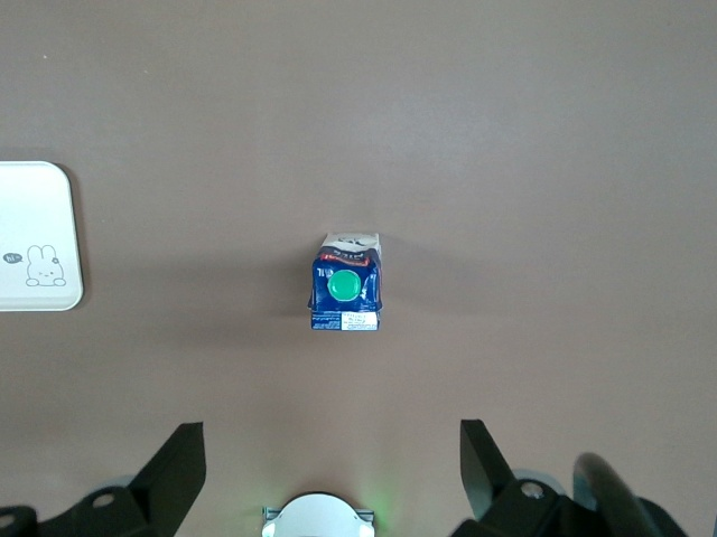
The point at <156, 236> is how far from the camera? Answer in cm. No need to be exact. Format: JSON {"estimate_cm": 64}
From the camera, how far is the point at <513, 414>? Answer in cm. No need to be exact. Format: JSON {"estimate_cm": 69}
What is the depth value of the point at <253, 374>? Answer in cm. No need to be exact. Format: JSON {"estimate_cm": 68}
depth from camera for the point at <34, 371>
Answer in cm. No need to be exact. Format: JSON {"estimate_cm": 68}
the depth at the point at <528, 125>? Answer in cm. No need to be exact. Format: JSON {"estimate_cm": 61}
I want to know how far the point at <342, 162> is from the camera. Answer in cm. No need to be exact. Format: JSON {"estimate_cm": 62}
